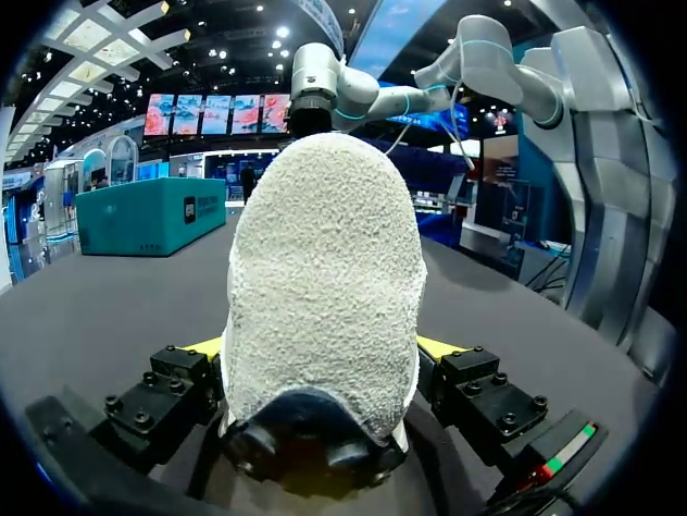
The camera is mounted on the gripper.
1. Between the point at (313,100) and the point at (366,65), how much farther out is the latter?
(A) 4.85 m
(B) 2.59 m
B
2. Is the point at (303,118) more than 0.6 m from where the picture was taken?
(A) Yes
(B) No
B
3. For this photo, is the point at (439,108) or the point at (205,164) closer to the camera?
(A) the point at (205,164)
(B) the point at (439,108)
B
